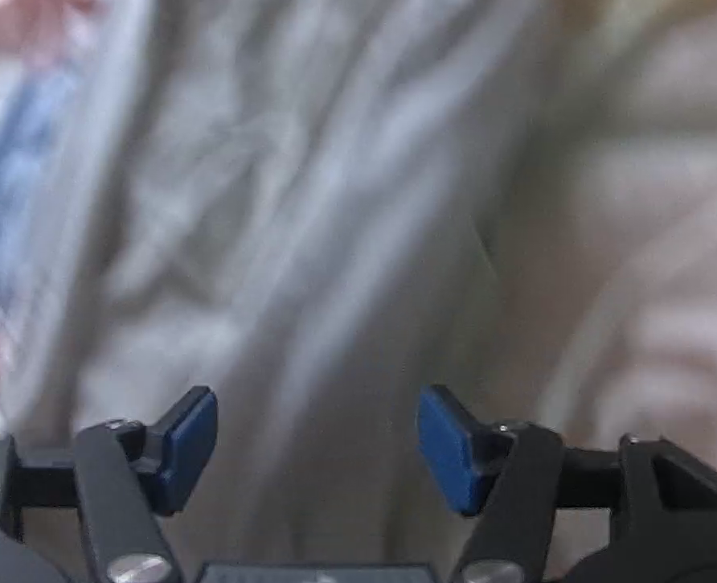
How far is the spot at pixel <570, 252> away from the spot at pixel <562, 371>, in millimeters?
39 mm
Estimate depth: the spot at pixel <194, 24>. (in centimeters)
31.0 cm
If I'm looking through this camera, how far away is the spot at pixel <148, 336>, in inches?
9.5 in
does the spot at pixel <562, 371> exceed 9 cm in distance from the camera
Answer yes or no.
Yes
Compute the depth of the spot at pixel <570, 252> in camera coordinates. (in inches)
7.3 in
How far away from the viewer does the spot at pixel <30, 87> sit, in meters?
0.437 m
